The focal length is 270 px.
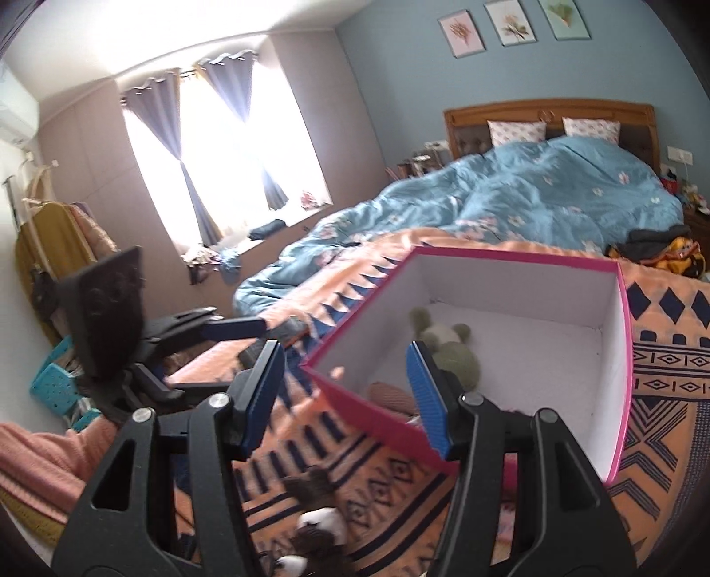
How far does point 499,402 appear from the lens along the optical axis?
24.2cm

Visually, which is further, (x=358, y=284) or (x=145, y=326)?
(x=358, y=284)

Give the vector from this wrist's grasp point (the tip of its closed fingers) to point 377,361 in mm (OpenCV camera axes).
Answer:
(43, 74, 222)

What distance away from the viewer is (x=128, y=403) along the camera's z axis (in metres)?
0.119

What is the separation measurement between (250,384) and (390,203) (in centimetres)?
130.8

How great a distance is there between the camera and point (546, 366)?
0.810 feet

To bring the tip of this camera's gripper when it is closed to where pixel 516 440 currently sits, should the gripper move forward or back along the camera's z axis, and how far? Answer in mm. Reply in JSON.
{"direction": "back", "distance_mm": 72}

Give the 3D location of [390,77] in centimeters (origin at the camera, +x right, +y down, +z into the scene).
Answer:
(45.0, -196.2, 210.0)

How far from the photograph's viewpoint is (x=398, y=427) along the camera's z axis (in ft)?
0.611

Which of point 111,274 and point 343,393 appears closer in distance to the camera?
point 111,274

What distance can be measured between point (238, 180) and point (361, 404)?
2489 mm

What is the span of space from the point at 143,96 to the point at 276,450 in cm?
277.7

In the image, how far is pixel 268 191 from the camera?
241.8cm

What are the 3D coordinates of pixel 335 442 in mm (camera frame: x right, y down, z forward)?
(-11, 194, 282)

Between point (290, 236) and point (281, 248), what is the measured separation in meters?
0.143

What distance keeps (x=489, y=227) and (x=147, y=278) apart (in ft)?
7.039

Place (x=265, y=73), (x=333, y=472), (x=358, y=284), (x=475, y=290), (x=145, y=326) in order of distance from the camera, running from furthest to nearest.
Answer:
(x=265, y=73), (x=358, y=284), (x=475, y=290), (x=333, y=472), (x=145, y=326)

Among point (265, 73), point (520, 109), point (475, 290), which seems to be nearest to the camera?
point (475, 290)

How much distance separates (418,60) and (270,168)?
172.8cm

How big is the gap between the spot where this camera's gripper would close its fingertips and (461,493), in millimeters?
90

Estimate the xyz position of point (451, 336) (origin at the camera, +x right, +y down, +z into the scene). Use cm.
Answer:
(12.2, 6.6, 29.2)

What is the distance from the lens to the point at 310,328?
48.9 cm

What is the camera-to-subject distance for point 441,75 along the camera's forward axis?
1734mm

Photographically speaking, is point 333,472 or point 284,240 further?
point 284,240

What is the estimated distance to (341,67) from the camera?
226.8cm

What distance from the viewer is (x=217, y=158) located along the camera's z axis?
2.083 meters

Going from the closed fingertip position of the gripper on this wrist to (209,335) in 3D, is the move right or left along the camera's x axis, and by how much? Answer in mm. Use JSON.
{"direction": "left", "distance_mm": 116}
